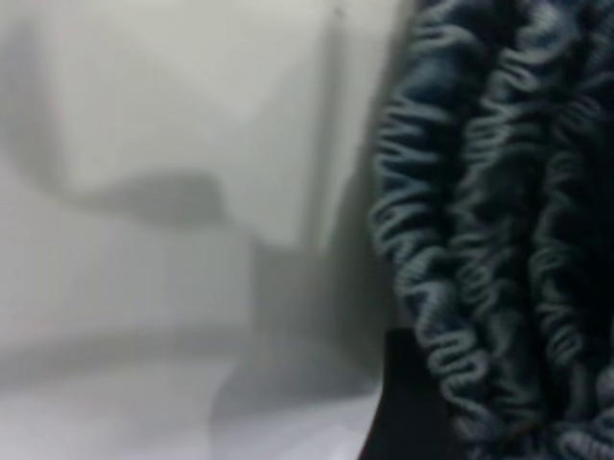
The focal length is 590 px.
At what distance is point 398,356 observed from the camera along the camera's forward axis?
0.369ft

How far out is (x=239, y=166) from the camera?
10.2 cm

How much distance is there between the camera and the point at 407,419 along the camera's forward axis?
9.1 cm

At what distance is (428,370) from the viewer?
10.6 cm

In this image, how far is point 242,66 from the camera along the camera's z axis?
0.098 m

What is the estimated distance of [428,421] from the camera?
3.56 inches

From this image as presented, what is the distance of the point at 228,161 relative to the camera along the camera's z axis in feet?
0.331

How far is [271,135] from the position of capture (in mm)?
105
